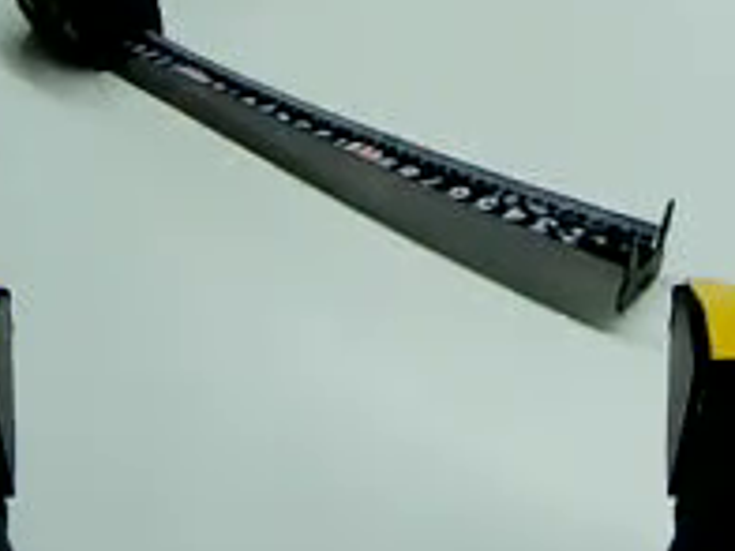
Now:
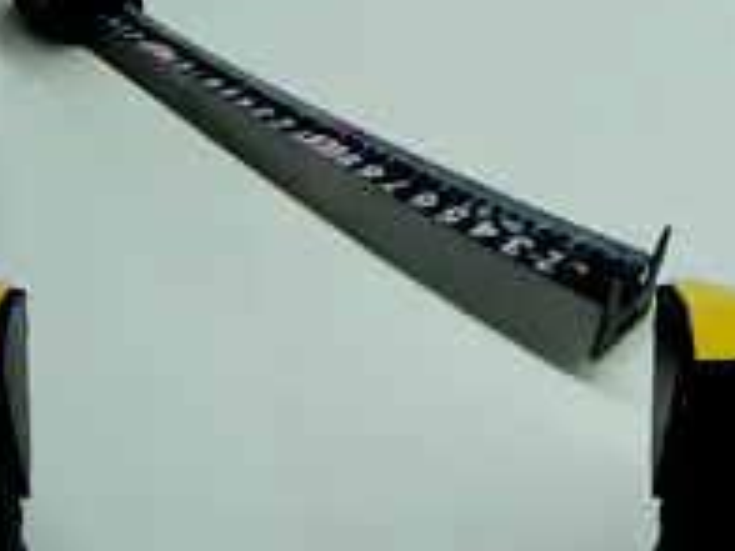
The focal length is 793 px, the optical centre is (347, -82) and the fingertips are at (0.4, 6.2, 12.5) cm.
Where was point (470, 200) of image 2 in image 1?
[499, 190]
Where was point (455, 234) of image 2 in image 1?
[487, 218]
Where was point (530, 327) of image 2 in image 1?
[556, 290]
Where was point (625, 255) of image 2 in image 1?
[637, 227]
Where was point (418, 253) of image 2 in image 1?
[449, 235]
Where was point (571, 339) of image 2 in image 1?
[596, 296]
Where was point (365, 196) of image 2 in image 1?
[402, 192]
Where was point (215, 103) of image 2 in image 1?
[250, 117]
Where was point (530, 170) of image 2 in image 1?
[543, 163]
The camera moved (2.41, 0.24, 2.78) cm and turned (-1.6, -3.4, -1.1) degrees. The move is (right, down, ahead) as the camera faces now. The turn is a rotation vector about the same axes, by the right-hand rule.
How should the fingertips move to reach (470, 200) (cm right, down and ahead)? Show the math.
Same point in image 1: (499, 190)
Lens distortion: noticeable, but triangulation still works here
Without the rotation = (499, 190) rotated by (1.6, 3.4, 1.1) degrees = (542, 172)
Parallax in x = 542 - 470 = 72 px
Pixels from centre = 542 - 347 = 195 px
Depth = (focal length × move right - pixels from centre × move ahead) / parallax = (793 × 2.41 - 195 × 2.78) / 72 = (1911.13 - 542.1) / 72 = 1369.03 / 72 = 19.0 cm
Right of the camera ≈ 3.1 cm
Down from the camera ≈ 7.1 cm
From the fingertips = (right, down, depth) - fingertips = (3.1, 7.1, 19.0) - (0.4, 6.2, 12.5) = (2.7, 0.9, 6.5) cm
Is that point where the fingertips would close? no
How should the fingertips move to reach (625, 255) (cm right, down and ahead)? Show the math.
Same point in image 1: (637, 227)
Lens distortion: too large to triangulate
Estimated depth ≈ 15.7 cm
Right of the camera ≈ 6.2 cm
Down from the camera ≈ 7.5 cm
From the fingertips = (right, down, depth) - fingertips = (6.2, 7.5, 15.7) - (0.4, 6.2, 12.5) = (5.8, 1.3, 3.2) cm
Is that point where the fingertips would close? no
